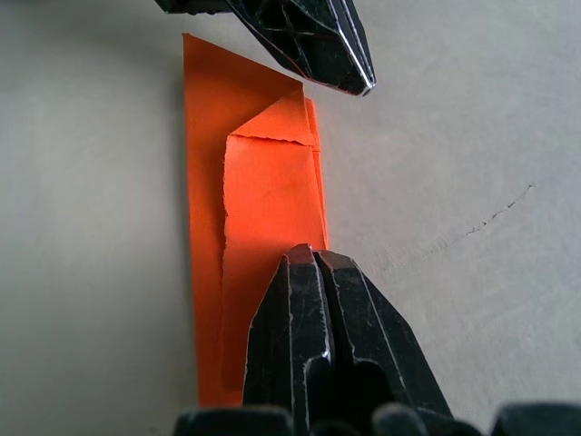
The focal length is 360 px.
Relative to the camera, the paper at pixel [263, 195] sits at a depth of 4.5 inches.
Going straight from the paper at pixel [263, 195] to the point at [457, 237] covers 2.5 inches.
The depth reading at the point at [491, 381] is 3.6 inches.
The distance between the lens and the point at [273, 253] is 4.2 inches.
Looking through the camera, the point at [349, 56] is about 4.0 inches away.
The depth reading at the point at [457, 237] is 4.4 inches.
